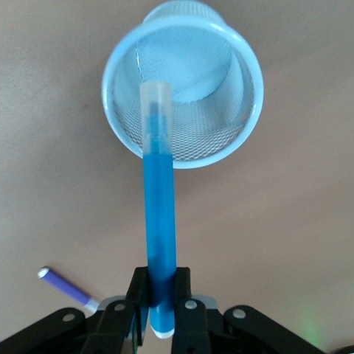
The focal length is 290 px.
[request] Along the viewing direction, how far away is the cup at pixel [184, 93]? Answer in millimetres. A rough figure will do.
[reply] around 254 mm
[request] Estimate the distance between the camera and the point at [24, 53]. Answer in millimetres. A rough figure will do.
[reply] around 245 mm
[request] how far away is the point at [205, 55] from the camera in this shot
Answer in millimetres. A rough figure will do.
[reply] around 232 mm
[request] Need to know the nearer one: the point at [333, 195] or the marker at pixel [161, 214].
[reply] the marker at pixel [161, 214]
